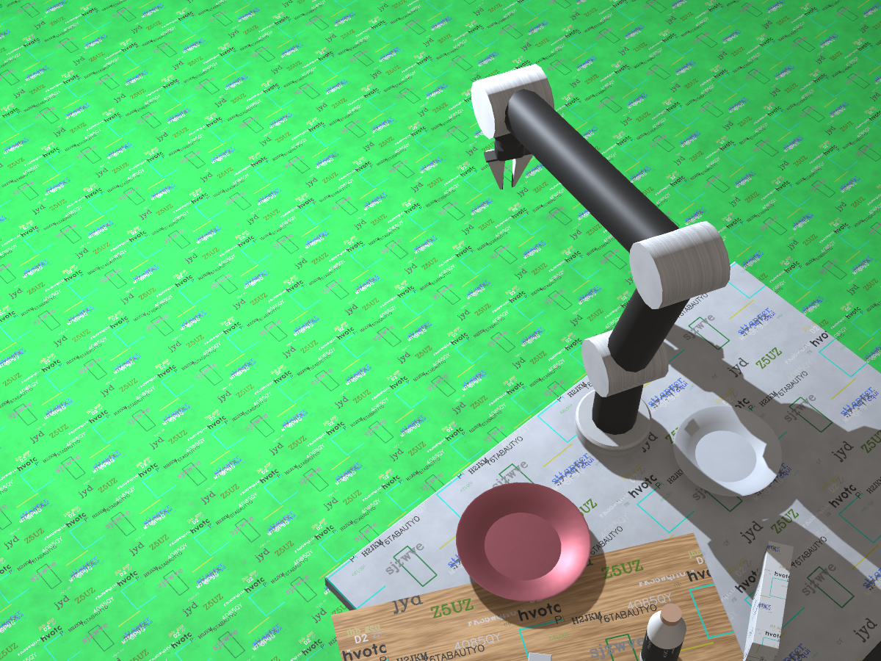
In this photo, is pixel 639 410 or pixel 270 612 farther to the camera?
pixel 270 612

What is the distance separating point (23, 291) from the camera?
12.702 feet

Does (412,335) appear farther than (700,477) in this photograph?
Yes

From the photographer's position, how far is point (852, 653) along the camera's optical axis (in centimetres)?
238.9

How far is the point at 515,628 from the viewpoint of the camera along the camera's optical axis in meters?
2.405

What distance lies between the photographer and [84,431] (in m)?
3.625

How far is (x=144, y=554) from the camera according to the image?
3.433 m

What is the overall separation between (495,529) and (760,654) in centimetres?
46.1

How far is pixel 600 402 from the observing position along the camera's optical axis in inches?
99.71

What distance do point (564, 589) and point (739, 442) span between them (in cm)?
42.2

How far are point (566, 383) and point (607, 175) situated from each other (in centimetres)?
148.8

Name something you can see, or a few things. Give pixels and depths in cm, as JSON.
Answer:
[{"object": "box", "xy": [769, 603], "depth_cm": 232.9}, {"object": "plate", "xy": [523, 541], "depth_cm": 249.2}]

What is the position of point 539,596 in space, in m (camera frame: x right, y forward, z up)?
(0.153, 2.414, -0.412)

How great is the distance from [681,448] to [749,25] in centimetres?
224.7

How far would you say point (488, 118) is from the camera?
2508mm

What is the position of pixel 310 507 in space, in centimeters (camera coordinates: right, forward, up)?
(-29.3, 351.2, -39.7)

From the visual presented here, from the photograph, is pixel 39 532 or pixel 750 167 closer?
pixel 39 532

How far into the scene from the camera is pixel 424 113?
4266 mm
